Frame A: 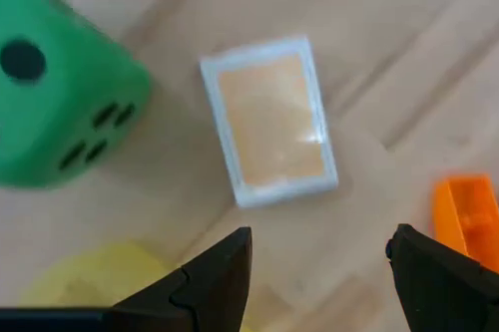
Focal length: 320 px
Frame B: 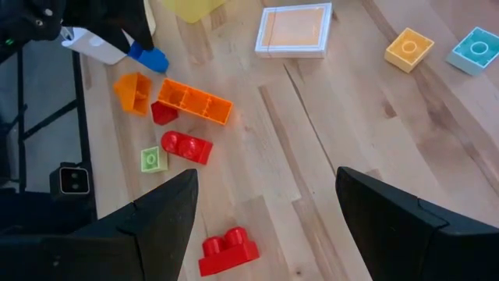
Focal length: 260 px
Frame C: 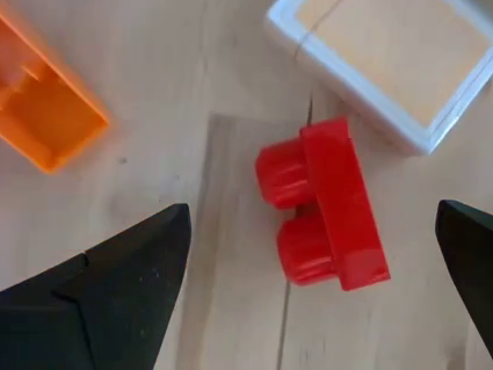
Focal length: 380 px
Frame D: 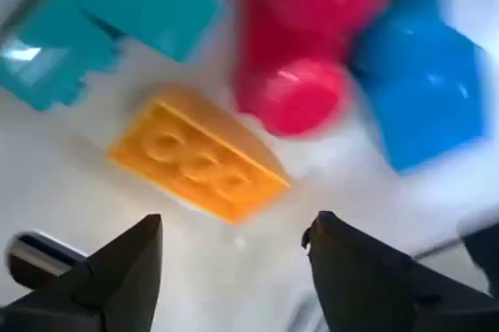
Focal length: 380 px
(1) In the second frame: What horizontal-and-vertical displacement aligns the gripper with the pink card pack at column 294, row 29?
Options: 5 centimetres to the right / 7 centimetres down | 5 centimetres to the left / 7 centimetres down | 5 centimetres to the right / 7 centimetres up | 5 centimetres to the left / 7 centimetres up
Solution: 5 centimetres to the right / 7 centimetres up
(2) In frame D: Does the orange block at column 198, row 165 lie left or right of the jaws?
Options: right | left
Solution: left
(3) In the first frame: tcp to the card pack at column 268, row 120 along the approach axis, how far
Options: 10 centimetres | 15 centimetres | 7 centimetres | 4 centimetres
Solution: 10 centimetres
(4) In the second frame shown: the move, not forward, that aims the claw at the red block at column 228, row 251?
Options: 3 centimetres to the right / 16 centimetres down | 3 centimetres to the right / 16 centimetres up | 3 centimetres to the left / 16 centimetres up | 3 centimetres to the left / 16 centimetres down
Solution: 3 centimetres to the left / 16 centimetres down
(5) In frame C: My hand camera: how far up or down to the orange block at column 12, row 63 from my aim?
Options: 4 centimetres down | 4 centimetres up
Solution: 4 centimetres up
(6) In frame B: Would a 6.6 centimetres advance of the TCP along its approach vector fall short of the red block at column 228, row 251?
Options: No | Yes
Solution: Yes
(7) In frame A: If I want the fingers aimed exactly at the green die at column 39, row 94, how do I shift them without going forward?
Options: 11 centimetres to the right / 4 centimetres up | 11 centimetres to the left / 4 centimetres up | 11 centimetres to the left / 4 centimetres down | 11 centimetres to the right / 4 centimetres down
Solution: 11 centimetres to the left / 4 centimetres up
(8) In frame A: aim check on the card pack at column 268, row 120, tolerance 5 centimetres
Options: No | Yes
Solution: Yes
